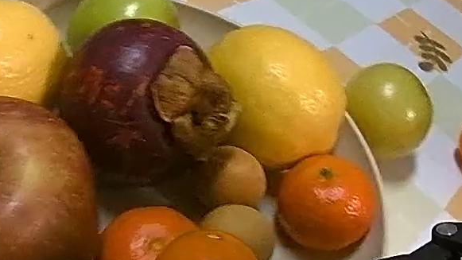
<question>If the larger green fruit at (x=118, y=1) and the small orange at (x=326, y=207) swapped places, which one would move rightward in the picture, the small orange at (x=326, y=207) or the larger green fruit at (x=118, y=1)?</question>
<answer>the larger green fruit</answer>
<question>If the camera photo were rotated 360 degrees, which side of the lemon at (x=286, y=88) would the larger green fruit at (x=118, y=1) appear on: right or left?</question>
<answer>left</answer>
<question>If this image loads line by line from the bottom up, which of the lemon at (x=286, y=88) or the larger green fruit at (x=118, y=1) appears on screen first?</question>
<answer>the lemon</answer>
